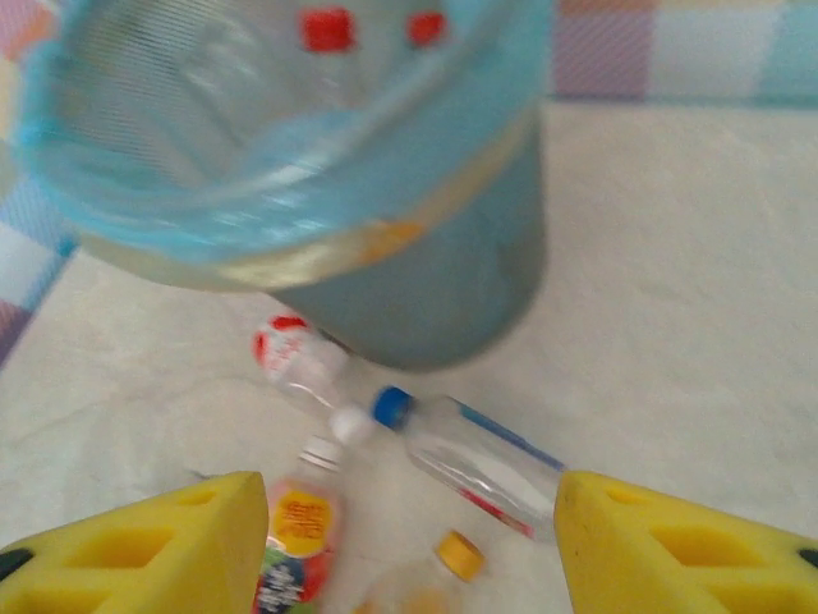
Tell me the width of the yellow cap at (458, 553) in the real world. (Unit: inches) Around 0.8in across.
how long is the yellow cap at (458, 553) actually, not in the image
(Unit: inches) Around 1.2in, longest side.
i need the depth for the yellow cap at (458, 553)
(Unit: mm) Maybe 320mm.
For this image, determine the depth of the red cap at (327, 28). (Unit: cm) The camera is 27.4cm from the red cap at (327, 28).
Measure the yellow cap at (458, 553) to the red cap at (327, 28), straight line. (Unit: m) Around 0.323m, point to point.
